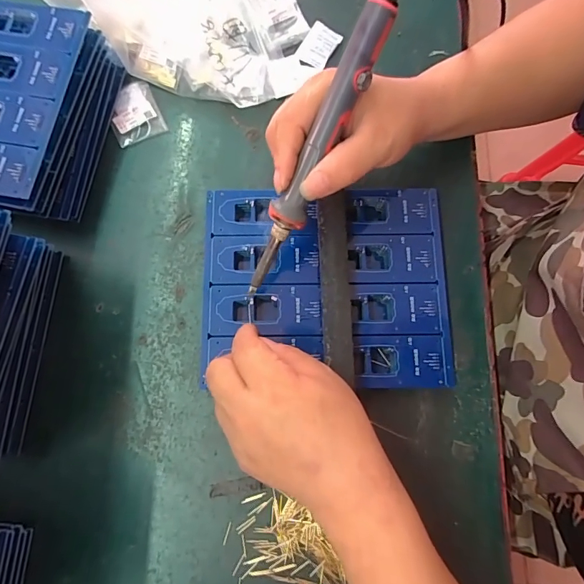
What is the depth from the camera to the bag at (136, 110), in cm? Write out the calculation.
Opposite edges: (125, 84), (148, 138)
Real size across the line of sight ≈ 5.4 cm
Apparent size = √((148 − 125)² + (138 − 84)²) = 59 px
Focal length ≈ 400 px
Depth = focal length × real size ÷ apparent size = 400 × 5.4 ÷ 59 = 36.6 cm
